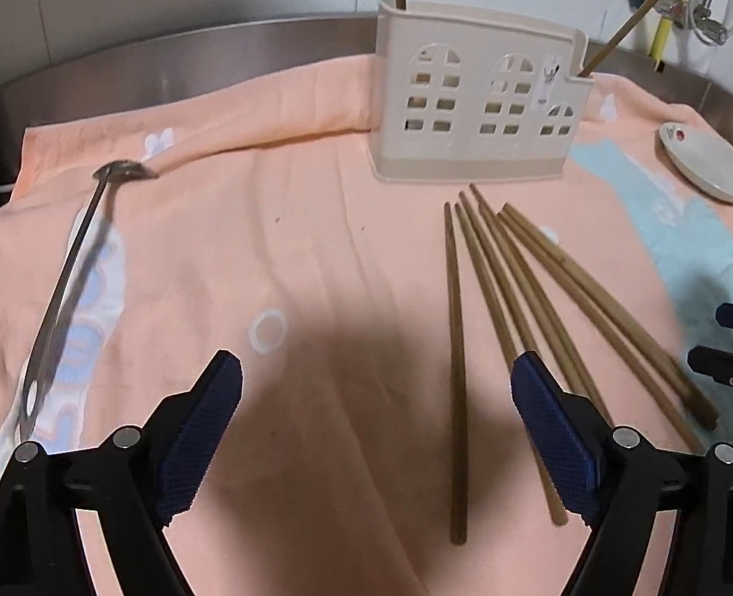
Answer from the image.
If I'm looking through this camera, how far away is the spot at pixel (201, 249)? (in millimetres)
Depth: 253 millimetres.

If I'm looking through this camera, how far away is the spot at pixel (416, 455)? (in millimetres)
Depth: 179 millimetres.

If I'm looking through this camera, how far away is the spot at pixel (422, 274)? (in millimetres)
Depth: 251 millimetres.

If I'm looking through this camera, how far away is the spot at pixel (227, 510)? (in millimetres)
Depth: 154 millimetres.

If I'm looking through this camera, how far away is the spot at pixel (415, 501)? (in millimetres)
Depth: 165 millimetres.

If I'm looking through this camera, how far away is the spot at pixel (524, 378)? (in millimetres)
Depth: 105 millimetres.

